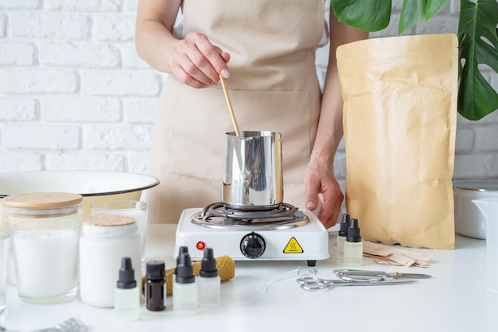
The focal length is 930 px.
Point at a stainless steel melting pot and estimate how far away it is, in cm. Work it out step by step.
Pixel: (252, 171)
Endpoints: (250, 210), (254, 131)
Size in pixels = √((254 - 250)² + (210 - 131)²) = 79 px
Physical size ≈ 12.1 cm
Depth = focal length × physical size / size in pixels = 930 × 12.1 / 79 = 142.4 cm
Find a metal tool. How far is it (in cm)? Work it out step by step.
Pixel: (339, 283)
Endpoints: (297, 283), (415, 281)
Size in pixels = √((415 - 297)² + (283 - 281)²) = 118 px
Physical size ≈ 16.4 cm
Depth = focal length × physical size / size in pixels = 930 × 16.4 / 118 = 129.3 cm
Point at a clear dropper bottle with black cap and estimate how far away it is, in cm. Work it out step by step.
Pixel: (126, 293)
Endpoints: (126, 257), (127, 319)
Size in pixels = √((127 - 126)² + (319 - 257)²) = 62 px
Physical size ≈ 7.7 cm
Depth = focal length × physical size / size in pixels = 930 × 7.7 / 62 = 115.5 cm
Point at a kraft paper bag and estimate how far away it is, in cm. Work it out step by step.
Pixel: (400, 137)
Endpoints: (397, 37), (405, 245)
Size in pixels = √((405 - 397)² + (245 - 37)²) = 208 px
Physical size ≈ 33.9 cm
Depth = focal length × physical size / size in pixels = 930 × 33.9 / 208 = 151.6 cm
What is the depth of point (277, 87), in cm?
187.9
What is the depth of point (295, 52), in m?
1.90
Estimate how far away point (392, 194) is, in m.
1.53
